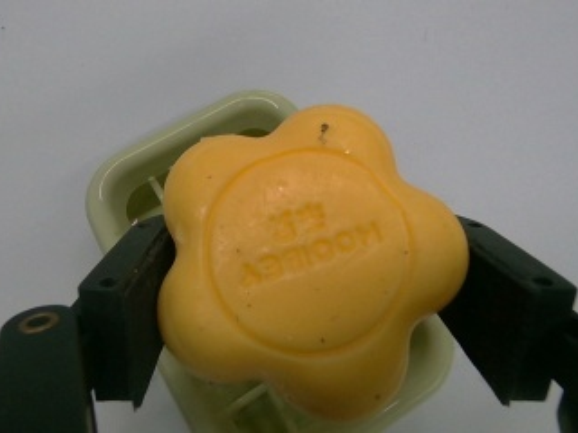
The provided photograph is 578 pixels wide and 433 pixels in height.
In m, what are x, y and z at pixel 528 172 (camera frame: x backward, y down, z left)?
(-0.179, -0.019, -0.105)

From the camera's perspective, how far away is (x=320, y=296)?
6.8cm

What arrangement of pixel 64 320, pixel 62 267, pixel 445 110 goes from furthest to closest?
pixel 445 110 → pixel 62 267 → pixel 64 320

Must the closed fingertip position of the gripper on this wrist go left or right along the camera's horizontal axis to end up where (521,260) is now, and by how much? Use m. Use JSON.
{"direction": "right", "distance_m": 0.042}

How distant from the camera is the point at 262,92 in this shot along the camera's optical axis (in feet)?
0.483

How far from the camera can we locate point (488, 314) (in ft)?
0.258

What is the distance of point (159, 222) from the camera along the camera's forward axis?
0.283 ft

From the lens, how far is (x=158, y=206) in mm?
158

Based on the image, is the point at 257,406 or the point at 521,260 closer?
the point at 521,260

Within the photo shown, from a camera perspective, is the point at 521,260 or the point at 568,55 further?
the point at 568,55

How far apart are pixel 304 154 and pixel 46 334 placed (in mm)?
53

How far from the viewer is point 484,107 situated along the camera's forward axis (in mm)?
189

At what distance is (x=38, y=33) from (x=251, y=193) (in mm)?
191

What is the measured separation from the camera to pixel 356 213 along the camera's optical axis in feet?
0.230

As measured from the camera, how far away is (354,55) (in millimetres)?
195

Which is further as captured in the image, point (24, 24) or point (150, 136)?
point (24, 24)

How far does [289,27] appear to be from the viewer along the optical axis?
0.650 feet

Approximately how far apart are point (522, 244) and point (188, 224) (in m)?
0.151

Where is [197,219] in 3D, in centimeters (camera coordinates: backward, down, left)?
(-7.1, 0.0, 1.7)

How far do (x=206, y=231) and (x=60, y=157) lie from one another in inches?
5.34

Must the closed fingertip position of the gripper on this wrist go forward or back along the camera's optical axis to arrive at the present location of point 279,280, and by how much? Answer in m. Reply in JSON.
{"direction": "back", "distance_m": 0.046}

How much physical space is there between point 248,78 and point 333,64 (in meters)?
0.042

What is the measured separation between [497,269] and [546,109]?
0.153 m

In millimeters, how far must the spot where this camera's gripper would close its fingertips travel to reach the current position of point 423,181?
87

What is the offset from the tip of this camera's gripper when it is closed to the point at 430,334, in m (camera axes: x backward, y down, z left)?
(-0.009, 0.029, -0.041)

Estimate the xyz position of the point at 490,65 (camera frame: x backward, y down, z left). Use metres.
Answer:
(-0.196, -0.073, -0.097)

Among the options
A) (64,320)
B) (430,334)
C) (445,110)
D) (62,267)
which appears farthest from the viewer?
(445,110)
